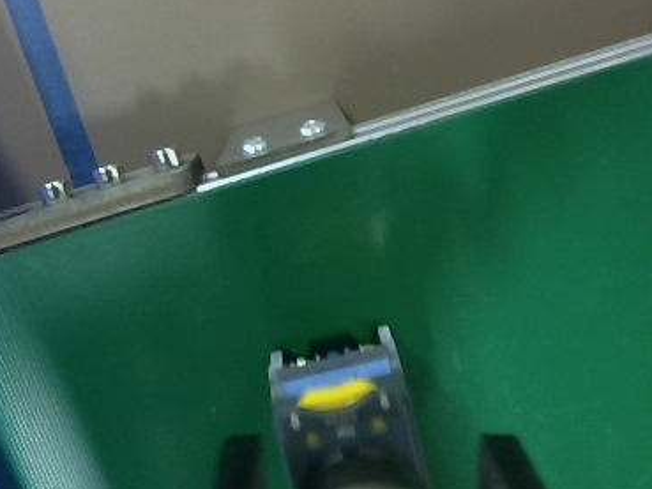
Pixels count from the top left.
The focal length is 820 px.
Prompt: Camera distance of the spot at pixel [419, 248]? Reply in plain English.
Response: About 20.1 centimetres.

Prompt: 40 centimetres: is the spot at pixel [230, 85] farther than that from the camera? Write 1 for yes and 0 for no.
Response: 0

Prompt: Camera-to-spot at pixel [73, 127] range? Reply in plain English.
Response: Around 25.5 centimetres.

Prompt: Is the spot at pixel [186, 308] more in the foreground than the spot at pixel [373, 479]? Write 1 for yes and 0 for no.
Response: 0

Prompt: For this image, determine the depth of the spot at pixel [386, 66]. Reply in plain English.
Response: 25.3 centimetres, roughly.

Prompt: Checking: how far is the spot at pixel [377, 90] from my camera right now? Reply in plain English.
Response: Its depth is about 25.5 centimetres.

